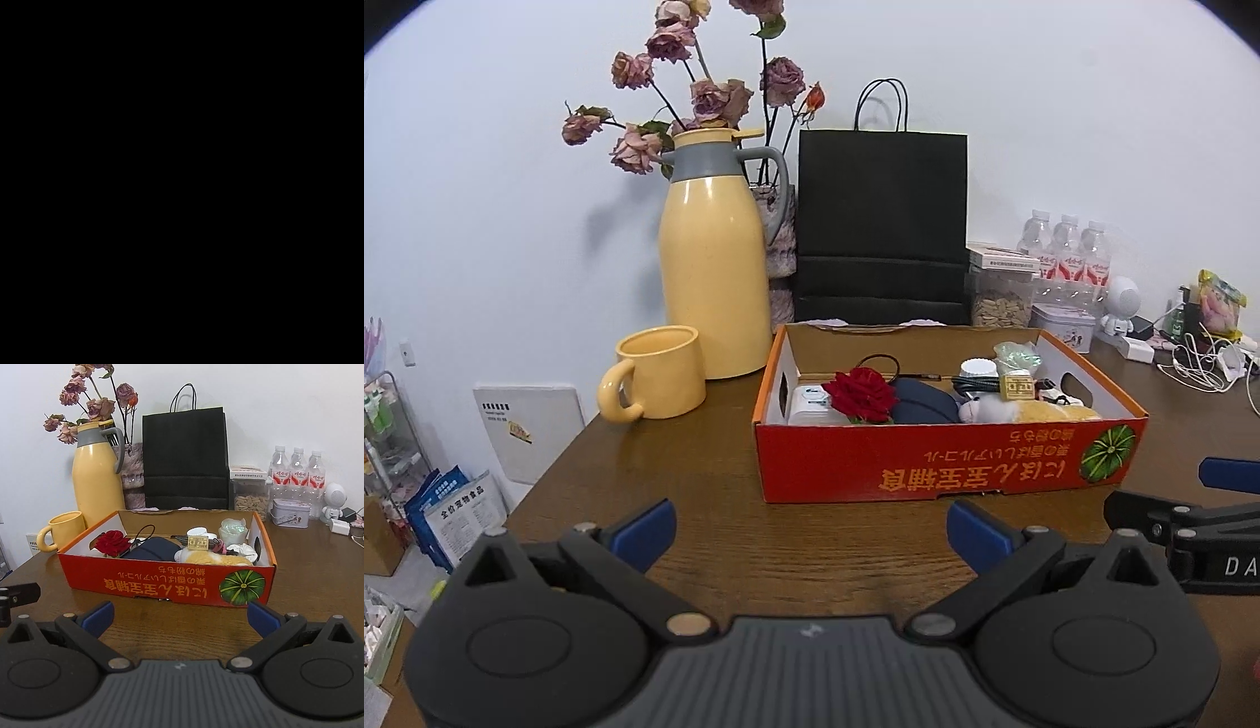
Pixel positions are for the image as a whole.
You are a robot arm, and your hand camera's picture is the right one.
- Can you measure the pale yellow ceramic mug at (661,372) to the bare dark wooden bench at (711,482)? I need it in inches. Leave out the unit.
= 5.5
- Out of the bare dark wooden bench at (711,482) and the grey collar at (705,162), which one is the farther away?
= grey collar
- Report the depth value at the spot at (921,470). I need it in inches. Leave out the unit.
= 11.4
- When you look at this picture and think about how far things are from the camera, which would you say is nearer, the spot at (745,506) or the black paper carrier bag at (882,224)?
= spot at (745,506)
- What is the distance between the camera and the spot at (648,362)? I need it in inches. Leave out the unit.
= 15.7
